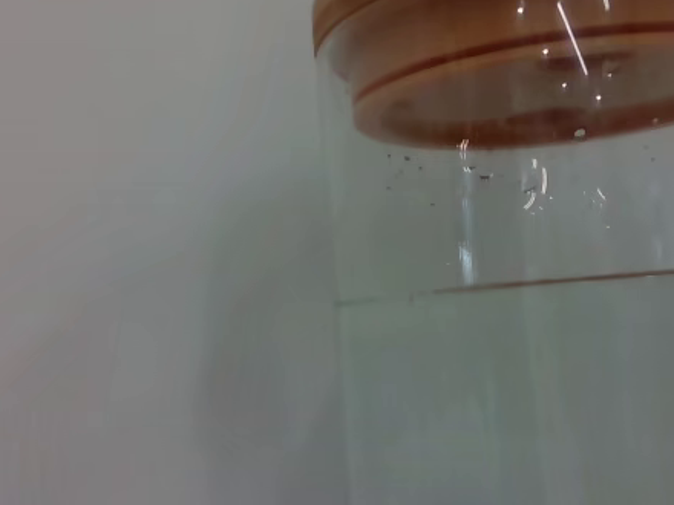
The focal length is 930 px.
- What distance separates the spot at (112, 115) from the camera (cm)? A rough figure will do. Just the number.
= 36
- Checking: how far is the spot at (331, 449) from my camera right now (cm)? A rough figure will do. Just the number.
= 37
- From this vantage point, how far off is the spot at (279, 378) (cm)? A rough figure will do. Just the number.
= 37
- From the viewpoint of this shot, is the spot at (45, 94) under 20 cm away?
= No.
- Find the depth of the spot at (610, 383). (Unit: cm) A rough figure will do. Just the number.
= 22
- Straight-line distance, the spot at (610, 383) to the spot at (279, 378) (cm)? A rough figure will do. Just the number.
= 17
